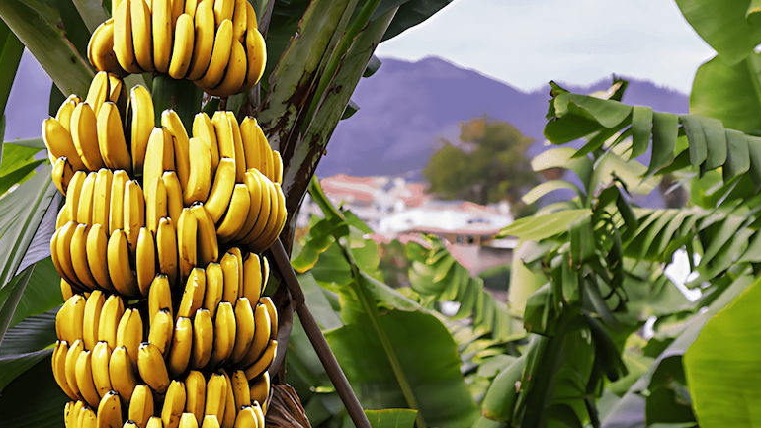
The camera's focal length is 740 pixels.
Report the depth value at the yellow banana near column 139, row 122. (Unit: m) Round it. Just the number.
1.27
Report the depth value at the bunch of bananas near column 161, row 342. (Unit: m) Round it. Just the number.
1.23
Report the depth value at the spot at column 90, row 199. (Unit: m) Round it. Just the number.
1.25
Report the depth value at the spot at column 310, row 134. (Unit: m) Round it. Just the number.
1.59
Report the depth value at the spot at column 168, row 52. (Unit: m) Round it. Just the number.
1.27
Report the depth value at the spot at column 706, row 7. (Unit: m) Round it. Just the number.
2.27
